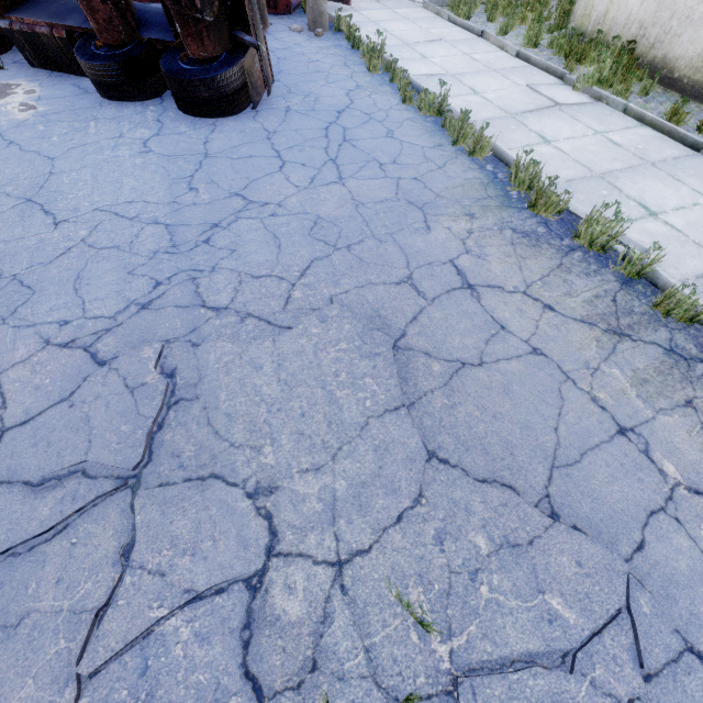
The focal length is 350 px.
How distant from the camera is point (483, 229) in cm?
409

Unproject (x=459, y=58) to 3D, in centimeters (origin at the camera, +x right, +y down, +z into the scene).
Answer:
(234, -632, 759)

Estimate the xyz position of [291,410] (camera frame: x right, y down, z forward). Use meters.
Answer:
(-0.45, 0.44, 2.65)

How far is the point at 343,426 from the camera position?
2.59m

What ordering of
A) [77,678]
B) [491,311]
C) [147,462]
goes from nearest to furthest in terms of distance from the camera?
[77,678] → [147,462] → [491,311]

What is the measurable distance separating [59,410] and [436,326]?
3084 millimetres

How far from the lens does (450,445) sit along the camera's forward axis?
8.42ft

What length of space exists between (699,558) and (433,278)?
9.19 feet

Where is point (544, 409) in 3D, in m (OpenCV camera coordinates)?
(1.51, 0.45, 2.76)

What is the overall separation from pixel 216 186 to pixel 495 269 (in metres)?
3.53

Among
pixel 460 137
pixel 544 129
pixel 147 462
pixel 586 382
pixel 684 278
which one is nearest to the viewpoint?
pixel 147 462

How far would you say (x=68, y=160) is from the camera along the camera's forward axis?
4.71 meters

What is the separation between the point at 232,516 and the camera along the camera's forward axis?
225cm

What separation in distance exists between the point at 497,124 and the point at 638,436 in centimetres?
533

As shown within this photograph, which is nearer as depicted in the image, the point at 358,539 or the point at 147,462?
the point at 358,539

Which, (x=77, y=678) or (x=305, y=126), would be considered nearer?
(x=77, y=678)

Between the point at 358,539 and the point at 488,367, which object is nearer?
the point at 358,539

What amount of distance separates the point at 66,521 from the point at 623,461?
3773 mm

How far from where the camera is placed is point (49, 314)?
317cm

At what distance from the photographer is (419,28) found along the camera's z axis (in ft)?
29.1

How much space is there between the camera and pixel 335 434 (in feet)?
8.39

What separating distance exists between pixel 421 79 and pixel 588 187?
4146 millimetres

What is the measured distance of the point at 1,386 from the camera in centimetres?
274
